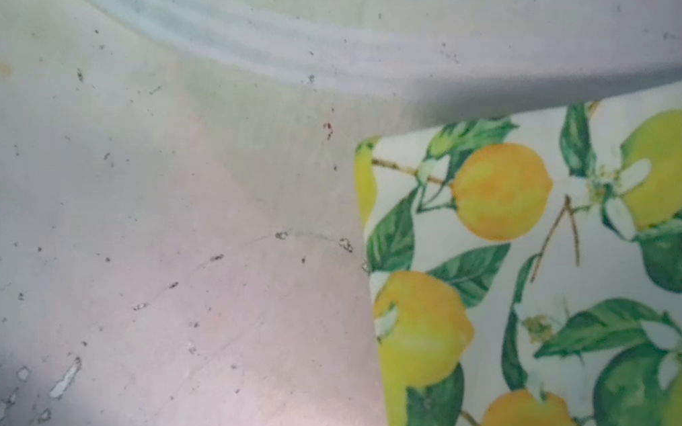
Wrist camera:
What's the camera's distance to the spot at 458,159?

11.2 cm

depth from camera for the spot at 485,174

11.0 cm

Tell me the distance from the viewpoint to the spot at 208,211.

16.0 cm

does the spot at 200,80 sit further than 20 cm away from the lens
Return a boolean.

False

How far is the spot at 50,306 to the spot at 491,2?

17.5 cm

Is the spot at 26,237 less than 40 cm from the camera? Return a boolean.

True

